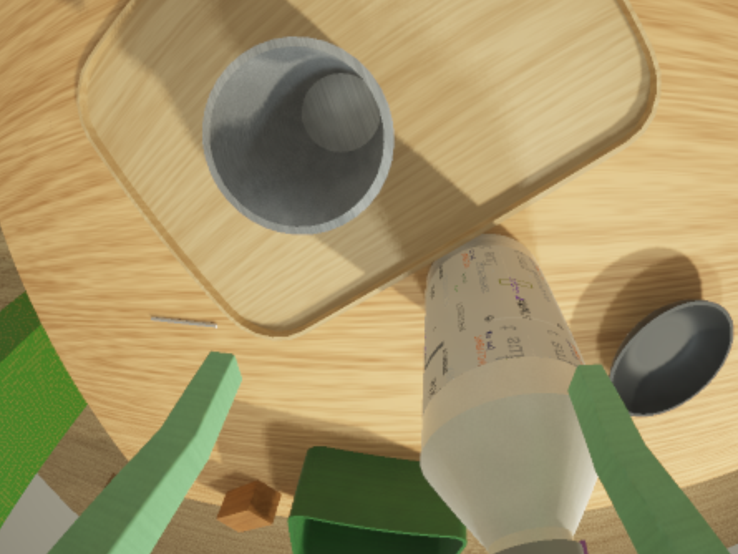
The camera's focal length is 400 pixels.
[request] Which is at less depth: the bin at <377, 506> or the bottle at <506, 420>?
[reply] Of the bin at <377, 506> and the bottle at <506, 420>, the one in front from the camera's view is the bottle.
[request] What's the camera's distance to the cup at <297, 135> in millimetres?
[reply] The cup at <297, 135> appears at a camera distance of 184 mm.
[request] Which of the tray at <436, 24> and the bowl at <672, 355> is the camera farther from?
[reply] Of the tray at <436, 24> and the bowl at <672, 355>, the one farther from the camera is the bowl.
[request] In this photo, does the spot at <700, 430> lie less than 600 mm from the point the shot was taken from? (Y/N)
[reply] Y
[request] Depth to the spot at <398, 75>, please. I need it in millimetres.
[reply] The depth at the spot at <398, 75> is 177 mm.
